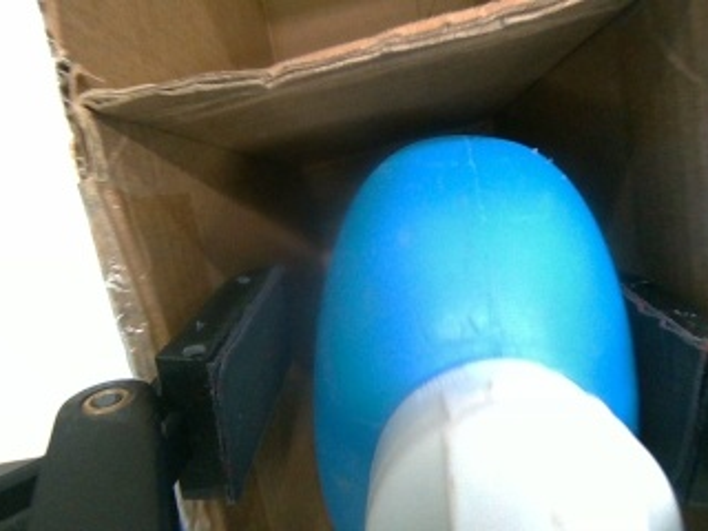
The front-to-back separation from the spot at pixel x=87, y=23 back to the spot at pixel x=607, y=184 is 26 mm.
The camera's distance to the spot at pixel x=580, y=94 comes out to 98 mm.
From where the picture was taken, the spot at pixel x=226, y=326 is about 78 mm away.
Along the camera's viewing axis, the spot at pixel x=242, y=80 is 66 mm out.
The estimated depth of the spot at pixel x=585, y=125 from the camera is 104 mm.
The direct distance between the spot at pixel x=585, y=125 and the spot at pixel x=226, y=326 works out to 87 mm.
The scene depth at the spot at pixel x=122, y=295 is 83 mm.
